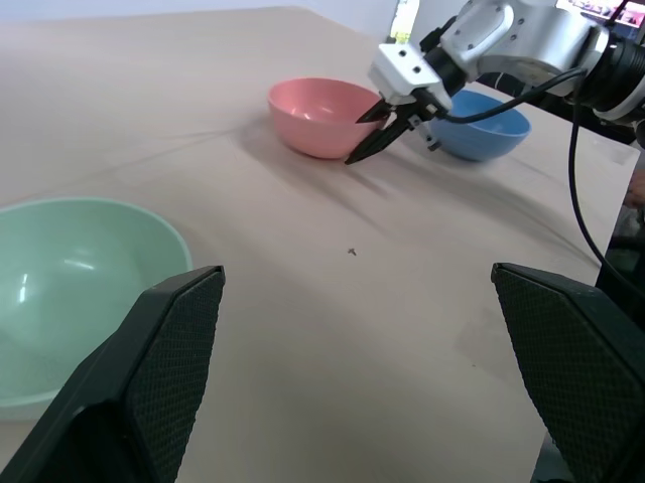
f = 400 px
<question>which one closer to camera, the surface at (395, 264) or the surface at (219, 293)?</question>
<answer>The nearer one is the surface at (219, 293).</answer>
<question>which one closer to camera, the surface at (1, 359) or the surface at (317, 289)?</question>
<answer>The nearer one is the surface at (1, 359).</answer>
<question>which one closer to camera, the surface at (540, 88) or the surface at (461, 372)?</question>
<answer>The nearer one is the surface at (461, 372).</answer>
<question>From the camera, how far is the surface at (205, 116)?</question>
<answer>It's roughly 0.453 m from the lens.</answer>
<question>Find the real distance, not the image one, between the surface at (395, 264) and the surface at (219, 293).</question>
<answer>Estimated: 0.245 m.</answer>
